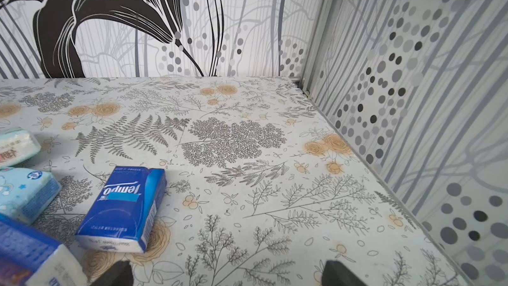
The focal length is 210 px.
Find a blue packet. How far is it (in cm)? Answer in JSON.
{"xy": [115, 228], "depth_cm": 17.1}
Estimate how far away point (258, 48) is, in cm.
48.7
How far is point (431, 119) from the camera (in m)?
0.27
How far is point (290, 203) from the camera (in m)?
0.23
